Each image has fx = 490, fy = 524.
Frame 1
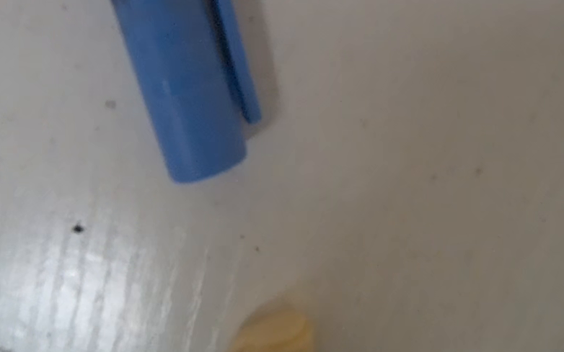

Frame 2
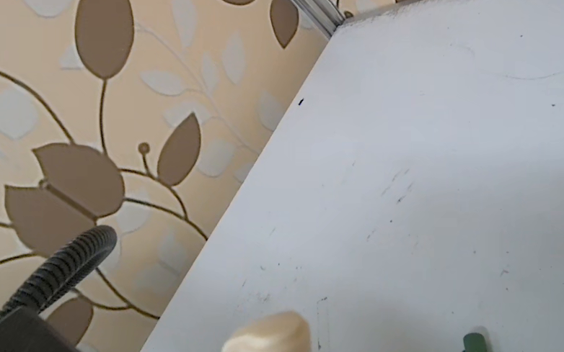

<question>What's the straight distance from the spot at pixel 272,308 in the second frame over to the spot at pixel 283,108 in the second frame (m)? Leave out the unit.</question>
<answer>0.409</answer>
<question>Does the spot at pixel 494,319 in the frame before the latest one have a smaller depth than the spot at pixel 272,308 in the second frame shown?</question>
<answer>yes</answer>
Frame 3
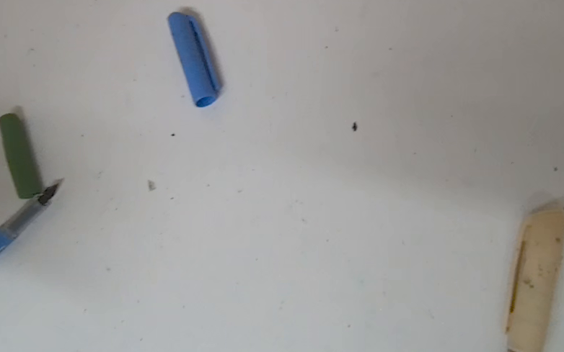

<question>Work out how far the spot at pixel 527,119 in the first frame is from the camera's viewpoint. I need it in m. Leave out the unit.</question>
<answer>0.085</answer>
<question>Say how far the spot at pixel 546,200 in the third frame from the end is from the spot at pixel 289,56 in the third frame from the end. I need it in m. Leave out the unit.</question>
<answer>0.052</answer>
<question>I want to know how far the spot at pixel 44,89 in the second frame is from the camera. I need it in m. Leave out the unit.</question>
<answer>0.639</answer>
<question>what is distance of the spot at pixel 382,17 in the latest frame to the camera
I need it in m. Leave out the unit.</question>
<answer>0.255</answer>
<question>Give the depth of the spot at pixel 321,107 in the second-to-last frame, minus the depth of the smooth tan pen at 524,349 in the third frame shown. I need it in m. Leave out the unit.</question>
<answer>0.457</answer>
